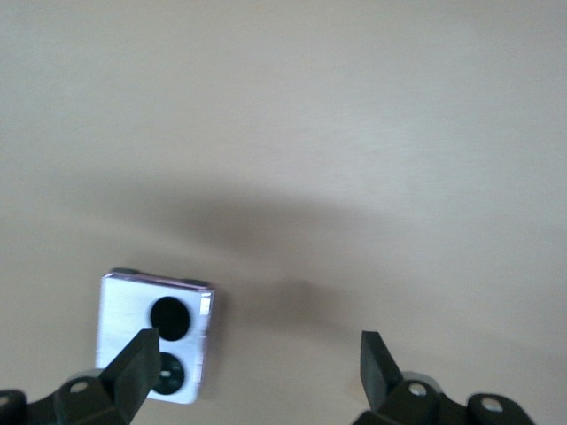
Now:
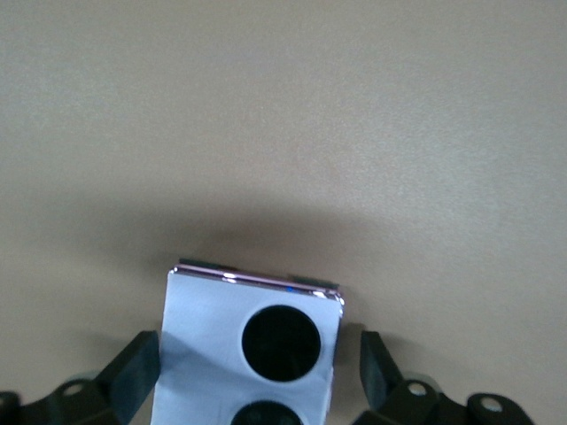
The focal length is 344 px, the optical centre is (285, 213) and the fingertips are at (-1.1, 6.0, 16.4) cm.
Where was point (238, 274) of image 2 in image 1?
[150, 277]
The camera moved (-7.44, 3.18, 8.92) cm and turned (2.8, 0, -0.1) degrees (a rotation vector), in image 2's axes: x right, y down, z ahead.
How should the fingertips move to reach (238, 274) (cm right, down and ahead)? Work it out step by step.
Same point in image 1: (150, 277)
Lens distortion: small
Without the rotation = (150, 277) rotated by (-2.8, 0, 0.1) degrees = (148, 294)
Parallax in x = 148 - 238 = -90 px
Pixels from centre = 148 - 285 = -137 px
Depth = (focal length * move right - pixels from centre * move ahead) / parallax = (344 * (-7.44) - (-137) * 8.92) / (-90) = (-2559.36 - (-1222.04)) / (-90) = -1337.32 / (-90) = 14.9 cm
Right of the camera = (x - centre x) * depth / focal length = (238 - 285) * 14.9 / 344 = -2.0 cm
Down from the camera = (y - centre y) * depth / focal length = (274 - 213) * 14.9 / 344 = 2.6 cm
From the fingertips = (right, down, depth) - fingertips = (-2.0, 2.6, 14.9) - (-1.1, 6.0, 16.4) = (-0.9, -3.4, -1.5) cm
Would the fingertips close on that exact spot? no
